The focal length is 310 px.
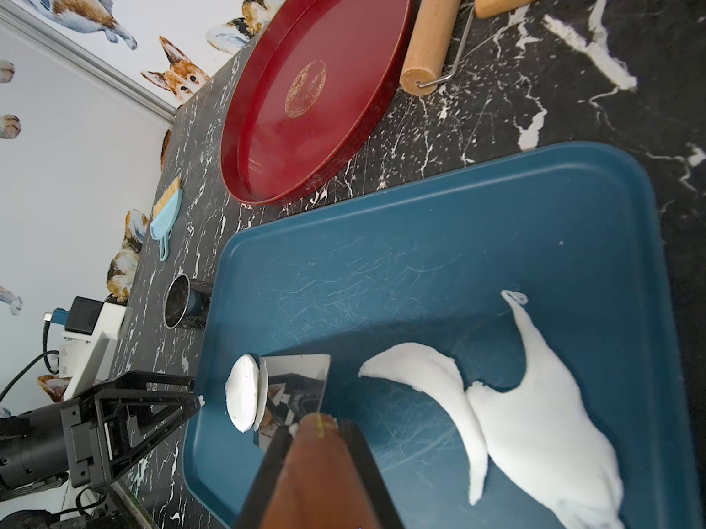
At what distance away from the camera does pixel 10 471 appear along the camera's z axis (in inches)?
9.12

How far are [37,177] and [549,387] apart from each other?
86.1 cm

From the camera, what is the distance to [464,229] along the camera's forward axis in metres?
0.21

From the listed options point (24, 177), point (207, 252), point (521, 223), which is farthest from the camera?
point (24, 177)

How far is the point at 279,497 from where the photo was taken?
0.06 m

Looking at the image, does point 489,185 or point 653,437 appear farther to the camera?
point 489,185

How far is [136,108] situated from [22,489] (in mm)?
760

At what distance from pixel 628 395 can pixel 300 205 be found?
282 mm

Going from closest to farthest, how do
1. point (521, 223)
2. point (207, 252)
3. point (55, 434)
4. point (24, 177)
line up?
point (521, 223) < point (55, 434) < point (207, 252) < point (24, 177)

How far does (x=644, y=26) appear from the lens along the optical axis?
0.615ft

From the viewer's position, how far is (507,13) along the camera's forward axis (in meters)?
0.24

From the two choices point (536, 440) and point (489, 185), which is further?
point (489, 185)

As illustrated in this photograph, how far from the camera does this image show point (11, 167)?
0.52m

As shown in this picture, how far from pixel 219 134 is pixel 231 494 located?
50.1 centimetres

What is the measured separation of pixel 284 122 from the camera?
39.6 centimetres

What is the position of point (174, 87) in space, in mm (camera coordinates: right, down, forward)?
(-434, -400, 698)

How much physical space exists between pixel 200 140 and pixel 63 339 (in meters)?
0.41

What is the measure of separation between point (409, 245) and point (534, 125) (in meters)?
0.10

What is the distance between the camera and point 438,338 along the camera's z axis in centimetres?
20.2

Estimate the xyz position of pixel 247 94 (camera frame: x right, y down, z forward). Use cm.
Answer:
(-16.6, -24.6, 46.0)

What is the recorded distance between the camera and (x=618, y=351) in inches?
6.10

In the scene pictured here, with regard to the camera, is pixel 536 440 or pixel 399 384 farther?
pixel 399 384

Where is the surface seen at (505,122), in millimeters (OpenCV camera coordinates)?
(100, -89, 219)
